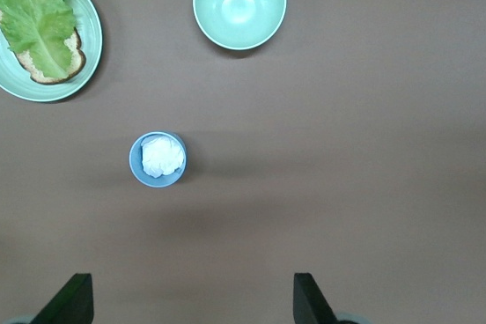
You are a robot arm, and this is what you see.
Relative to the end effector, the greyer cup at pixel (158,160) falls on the left.
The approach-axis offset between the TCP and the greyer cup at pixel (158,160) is 37.1 cm.
